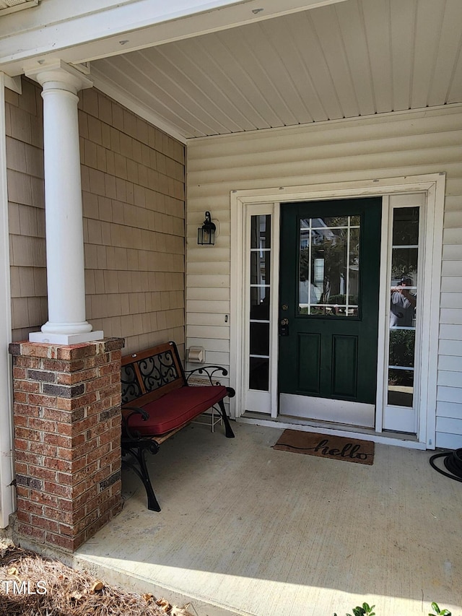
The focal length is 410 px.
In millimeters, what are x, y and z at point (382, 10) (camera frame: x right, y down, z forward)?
(757, -1489, 2051)

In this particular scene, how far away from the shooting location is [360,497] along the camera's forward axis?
2.57 meters

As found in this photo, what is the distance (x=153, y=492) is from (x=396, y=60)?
3025 mm

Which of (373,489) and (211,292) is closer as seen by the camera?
(373,489)

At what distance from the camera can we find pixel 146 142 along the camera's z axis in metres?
3.33

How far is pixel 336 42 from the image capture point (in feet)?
7.61

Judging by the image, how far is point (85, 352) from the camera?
208 cm

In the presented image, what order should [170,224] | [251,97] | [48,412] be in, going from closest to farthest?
1. [48,412]
2. [251,97]
3. [170,224]

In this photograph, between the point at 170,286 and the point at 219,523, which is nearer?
the point at 219,523

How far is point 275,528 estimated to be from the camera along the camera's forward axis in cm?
226

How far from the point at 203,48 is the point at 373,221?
1.92 m

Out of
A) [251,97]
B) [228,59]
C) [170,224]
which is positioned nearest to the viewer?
[228,59]

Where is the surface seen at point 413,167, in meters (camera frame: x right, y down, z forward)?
(1.43, -1.10, 3.21)

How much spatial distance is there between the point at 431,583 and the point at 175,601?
3.79 feet

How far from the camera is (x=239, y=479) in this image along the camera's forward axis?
2801 millimetres

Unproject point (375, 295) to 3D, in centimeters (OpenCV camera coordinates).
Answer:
(123, -11, 351)

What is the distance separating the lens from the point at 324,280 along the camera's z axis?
3.69m

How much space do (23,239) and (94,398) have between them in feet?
3.16

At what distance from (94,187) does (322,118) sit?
6.37ft

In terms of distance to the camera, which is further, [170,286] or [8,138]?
[170,286]

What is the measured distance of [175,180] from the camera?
3791mm

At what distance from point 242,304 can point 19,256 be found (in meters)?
2.08

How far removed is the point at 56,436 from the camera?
2059 millimetres
